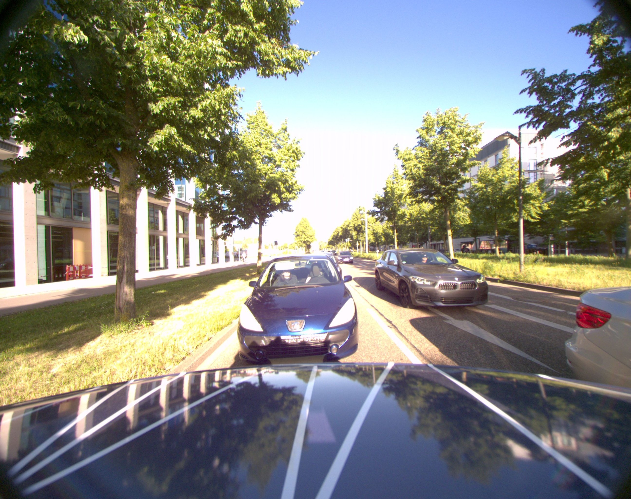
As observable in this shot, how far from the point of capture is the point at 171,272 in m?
19.4

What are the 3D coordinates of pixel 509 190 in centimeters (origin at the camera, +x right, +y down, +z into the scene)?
(1928, -611, 2221)

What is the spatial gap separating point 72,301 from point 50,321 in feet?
12.0

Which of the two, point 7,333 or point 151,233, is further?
point 151,233

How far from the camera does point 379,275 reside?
782 cm

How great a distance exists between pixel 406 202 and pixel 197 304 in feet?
70.6

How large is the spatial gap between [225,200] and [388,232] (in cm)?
5573

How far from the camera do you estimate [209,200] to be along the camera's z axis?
41.0ft

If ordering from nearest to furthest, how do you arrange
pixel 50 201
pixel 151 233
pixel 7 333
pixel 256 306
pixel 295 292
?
pixel 256 306
pixel 295 292
pixel 7 333
pixel 50 201
pixel 151 233

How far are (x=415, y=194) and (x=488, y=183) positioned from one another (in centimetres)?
1614

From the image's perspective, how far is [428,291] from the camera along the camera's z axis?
16.5 feet

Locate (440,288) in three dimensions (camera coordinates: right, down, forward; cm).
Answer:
(275, 80, 495)

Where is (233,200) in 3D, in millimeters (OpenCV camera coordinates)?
(-4250, -2630, 11373)

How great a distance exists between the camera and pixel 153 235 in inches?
865

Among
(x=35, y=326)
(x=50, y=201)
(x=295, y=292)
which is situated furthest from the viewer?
(x=50, y=201)

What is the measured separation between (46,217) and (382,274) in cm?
2170

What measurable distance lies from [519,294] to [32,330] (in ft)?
44.1

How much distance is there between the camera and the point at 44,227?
13.4 metres

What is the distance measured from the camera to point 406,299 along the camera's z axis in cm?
559

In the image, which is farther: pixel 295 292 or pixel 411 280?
pixel 411 280

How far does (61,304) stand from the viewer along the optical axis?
7755mm

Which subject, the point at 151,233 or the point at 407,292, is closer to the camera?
the point at 407,292

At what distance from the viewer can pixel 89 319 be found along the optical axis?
5.81m
